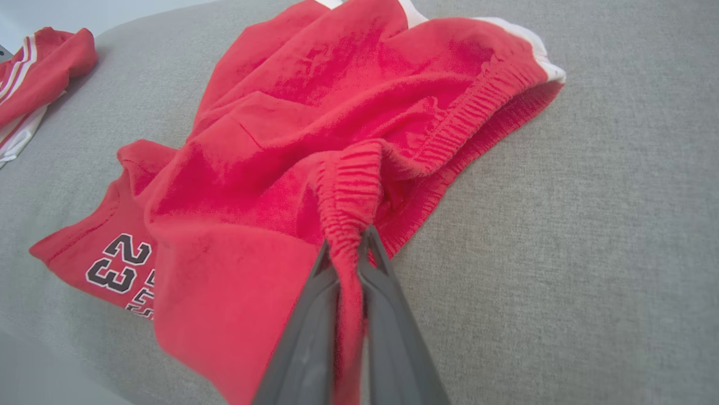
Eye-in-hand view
is the surface at (x=517, y=143) closer than 5 inches to the camera
=> no
Which is nearer in depth, the surface at (x=646, y=24) or the surface at (x=186, y=83)?
=> surface at (x=646, y=24)
Find the distance between the surface at (x=681, y=273) and the surface at (x=186, y=83). I need it in inches.
=> 15
Depth of the surface at (x=90, y=79) from the viewer in inches?
=> 15
Checking: how far is the surface at (x=555, y=355) from my camera right now in inches?
=> 5
How far apart, point to point, are the surface at (x=517, y=143) and the surface at (x=90, y=79) in inches?
=> 20
Which one is more in the foreground, the surface at (x=80, y=211) or the surface at (x=681, y=273)?
=> surface at (x=681, y=273)
